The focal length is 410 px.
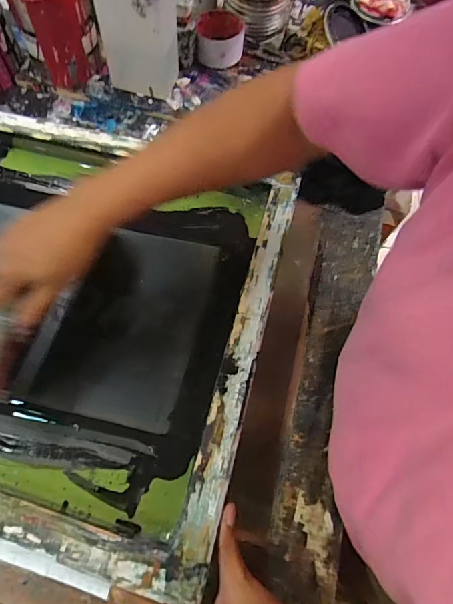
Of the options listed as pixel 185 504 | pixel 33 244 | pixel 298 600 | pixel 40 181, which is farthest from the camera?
pixel 40 181

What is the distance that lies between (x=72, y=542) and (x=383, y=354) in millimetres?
305

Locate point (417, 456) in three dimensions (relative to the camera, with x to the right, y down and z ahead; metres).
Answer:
(0.122, 0.097, 0.285)

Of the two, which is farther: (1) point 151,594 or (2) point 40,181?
(2) point 40,181

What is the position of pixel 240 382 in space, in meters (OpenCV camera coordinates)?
(0.013, 0.079, 0.424)

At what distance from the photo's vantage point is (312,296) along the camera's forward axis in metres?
0.538

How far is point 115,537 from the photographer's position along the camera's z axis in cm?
37.7

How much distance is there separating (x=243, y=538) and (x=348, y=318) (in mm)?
268

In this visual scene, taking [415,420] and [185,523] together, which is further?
[185,523]

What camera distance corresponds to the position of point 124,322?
18.78 inches

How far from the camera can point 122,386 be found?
45.3 cm

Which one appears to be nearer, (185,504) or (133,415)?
(185,504)

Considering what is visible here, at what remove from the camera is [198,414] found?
446 millimetres

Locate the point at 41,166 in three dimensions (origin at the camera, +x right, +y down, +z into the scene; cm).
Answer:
(-26.5, -19.4, 55.9)

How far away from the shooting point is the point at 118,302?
1.591ft

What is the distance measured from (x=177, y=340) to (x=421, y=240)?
0.926 feet

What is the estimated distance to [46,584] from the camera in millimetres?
415

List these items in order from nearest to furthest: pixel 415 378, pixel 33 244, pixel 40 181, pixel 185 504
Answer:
pixel 415 378, pixel 33 244, pixel 185 504, pixel 40 181

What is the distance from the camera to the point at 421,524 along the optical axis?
0.916 ft

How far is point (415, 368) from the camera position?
28.4 cm

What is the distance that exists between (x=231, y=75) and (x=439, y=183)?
48.5 centimetres

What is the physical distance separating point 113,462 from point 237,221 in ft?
1.036

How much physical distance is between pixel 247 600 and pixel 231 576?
0.066ft
